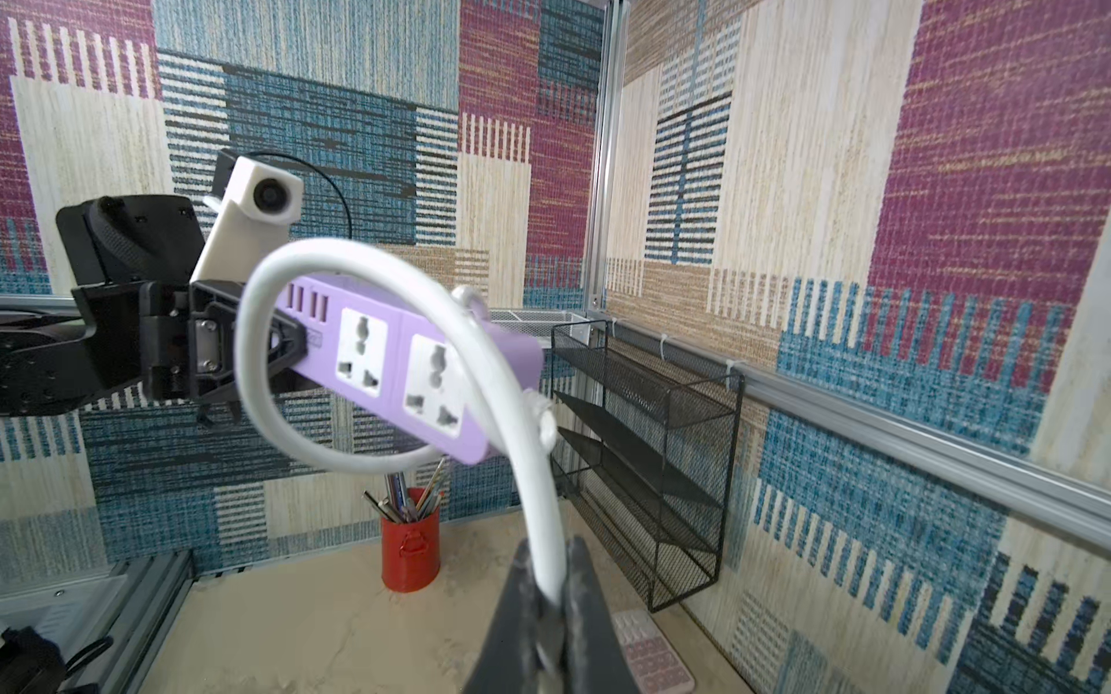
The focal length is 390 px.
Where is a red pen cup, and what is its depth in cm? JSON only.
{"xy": [411, 541], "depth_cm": 60.1}
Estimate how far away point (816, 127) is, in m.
0.425
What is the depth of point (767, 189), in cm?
48.2
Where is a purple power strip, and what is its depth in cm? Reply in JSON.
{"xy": [314, 299], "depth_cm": 20.2}
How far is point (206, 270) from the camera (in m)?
0.243
